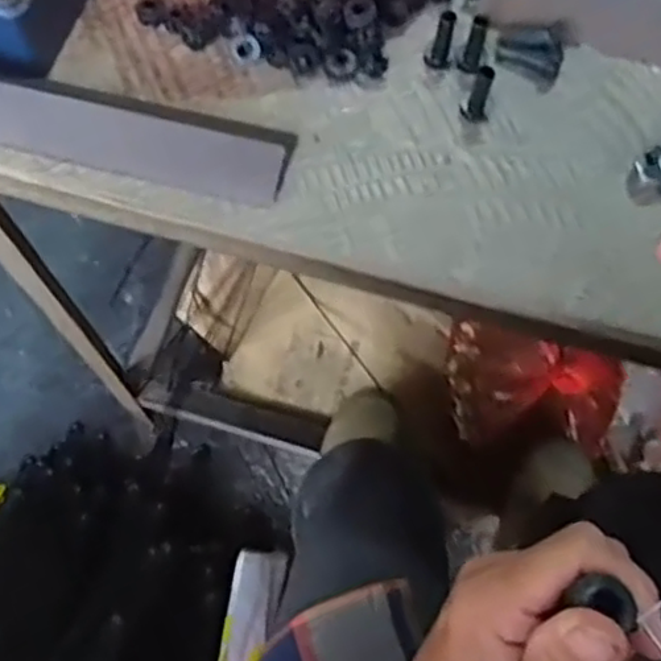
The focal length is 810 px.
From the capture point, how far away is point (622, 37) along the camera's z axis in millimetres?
501

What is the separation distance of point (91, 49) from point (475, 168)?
24.8 cm

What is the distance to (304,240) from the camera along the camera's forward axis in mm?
445

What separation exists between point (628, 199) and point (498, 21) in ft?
0.442

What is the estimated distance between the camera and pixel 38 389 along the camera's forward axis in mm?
1278

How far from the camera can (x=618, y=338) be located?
1.413 ft

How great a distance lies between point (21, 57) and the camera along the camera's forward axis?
1.534 ft

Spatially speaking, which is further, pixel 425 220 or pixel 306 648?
pixel 306 648

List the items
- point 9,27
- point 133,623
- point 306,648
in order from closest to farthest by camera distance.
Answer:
1. point 9,27
2. point 306,648
3. point 133,623

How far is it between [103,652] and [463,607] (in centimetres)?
81.7

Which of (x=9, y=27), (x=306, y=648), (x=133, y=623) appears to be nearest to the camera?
(x=9, y=27)

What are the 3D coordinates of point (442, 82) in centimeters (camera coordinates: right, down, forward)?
(6.6, -15.0, 48.3)

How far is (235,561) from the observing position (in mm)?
1053

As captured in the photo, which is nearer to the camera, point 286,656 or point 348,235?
point 348,235

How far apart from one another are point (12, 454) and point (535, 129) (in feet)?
3.390

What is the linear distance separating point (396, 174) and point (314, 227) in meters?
0.058

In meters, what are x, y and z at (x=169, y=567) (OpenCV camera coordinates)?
(-0.203, 0.292, 1.025)

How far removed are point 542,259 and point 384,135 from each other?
0.115 meters

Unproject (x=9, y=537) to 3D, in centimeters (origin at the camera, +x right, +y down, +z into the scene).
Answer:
(-42.4, 27.0, 106.6)

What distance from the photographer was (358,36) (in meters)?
0.477

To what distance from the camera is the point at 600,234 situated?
1.479 feet

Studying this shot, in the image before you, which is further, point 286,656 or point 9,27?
point 286,656

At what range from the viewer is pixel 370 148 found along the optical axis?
0.468 m
